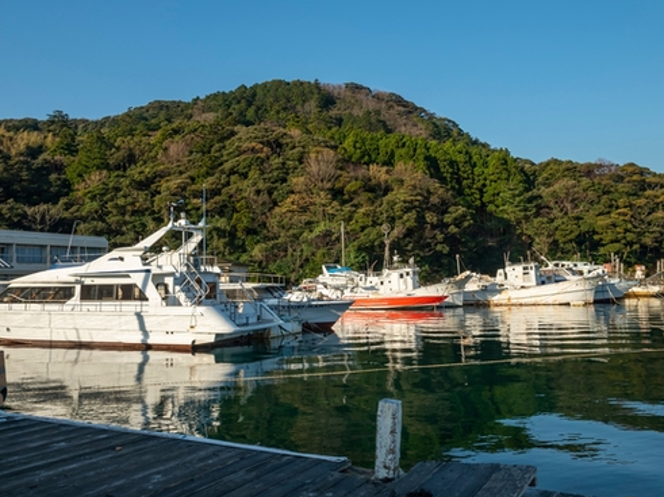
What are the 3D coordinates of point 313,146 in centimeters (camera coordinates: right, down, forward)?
(-194, -1035, 6254)

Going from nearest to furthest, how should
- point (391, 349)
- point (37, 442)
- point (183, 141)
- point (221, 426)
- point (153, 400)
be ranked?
point (37, 442) < point (221, 426) < point (153, 400) < point (391, 349) < point (183, 141)

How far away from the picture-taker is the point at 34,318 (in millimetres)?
21691

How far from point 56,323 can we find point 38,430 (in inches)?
631

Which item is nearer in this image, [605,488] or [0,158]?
[605,488]

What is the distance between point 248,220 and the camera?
180 ft

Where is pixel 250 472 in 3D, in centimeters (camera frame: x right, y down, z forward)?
(-68, 188, 516)

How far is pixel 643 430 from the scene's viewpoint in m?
9.56

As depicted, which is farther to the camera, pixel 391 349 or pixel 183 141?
pixel 183 141

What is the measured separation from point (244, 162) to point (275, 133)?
736cm

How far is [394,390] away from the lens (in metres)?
12.9

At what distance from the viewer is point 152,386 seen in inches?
546

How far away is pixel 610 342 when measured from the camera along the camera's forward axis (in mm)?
20402

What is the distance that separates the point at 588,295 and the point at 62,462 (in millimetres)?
42228

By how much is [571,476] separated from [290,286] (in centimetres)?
4453

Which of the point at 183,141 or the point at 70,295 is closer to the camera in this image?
the point at 70,295

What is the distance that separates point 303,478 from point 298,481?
9cm

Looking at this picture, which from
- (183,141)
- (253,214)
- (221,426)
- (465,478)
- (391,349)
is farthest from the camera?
(183,141)

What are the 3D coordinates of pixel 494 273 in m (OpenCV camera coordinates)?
(16.18, 2.50, 62.23)

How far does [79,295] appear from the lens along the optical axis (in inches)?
855

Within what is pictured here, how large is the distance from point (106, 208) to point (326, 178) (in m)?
20.4

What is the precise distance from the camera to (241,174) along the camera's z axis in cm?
5990

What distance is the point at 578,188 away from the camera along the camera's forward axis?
218ft
